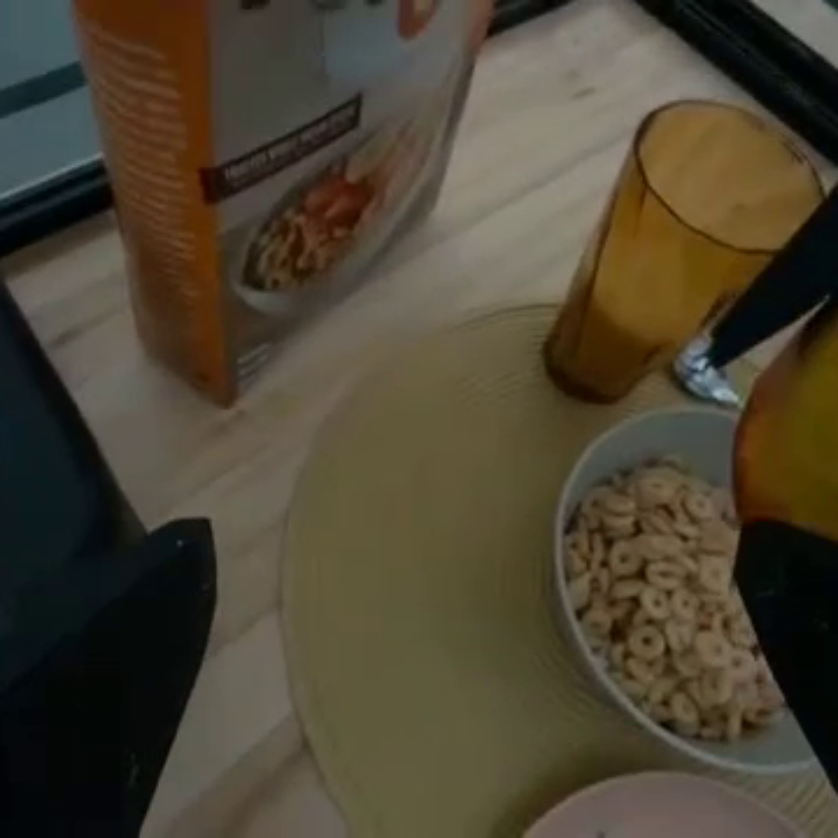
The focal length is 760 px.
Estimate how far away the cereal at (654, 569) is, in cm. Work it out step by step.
Actual size ≈ 12.7 cm
Opposite edges: (629, 471), (699, 736)
Apparent size = √((699 - 629)² + (736 - 471)²) = 274 px
Distance = focal length · actual size / apparent size = 760 · 12.7 / 274 = 35.2 cm
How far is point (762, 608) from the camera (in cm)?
10.2
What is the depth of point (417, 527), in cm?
39.4
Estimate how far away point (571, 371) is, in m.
0.436
